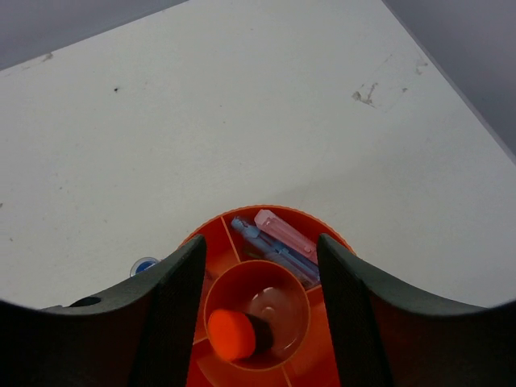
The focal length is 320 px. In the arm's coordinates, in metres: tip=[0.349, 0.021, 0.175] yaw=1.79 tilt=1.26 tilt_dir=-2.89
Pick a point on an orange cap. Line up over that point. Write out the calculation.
Orange cap: pixel (230, 328)
Going straight down, the gripper lands at: (271, 257)
Offset right in the image: about -0.025 m
Offset up in the image: about -0.040 m
Image right, in the arm's axes = (cos(yaw), sin(yaw)) = (cos(1.79), sin(1.79)) = (-0.217, 0.976)
Image up, in the arm's axes = (-sin(yaw), cos(yaw)) = (-0.976, -0.217)
Move = offset right * image right + offset up * image up = -0.025 * (-0.217, 0.976) + (-0.040) * (-0.976, -0.217) = (0.044, -0.016) m
New position = tip + move = (0.349, 0.021) + (0.044, -0.016) = (0.393, 0.005) m
Length of the move = sqrt(0.044^2 + (-0.016)^2) = 0.047 m
Lined up before the move (within 0.02 m)? 0.047 >= 0.02, so no
